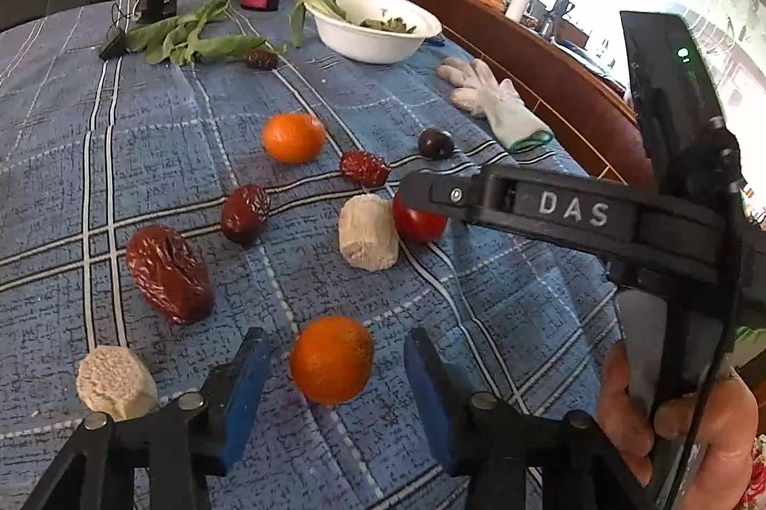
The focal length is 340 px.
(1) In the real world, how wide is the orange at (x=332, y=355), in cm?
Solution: About 2.7 centimetres across.
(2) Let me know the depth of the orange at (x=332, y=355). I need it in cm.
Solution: 10.2 centimetres or so.
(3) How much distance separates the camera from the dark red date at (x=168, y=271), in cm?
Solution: Approximately 11.2 centimetres.
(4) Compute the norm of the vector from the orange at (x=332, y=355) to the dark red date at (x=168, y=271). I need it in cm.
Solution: The distance is about 6.6 centimetres.
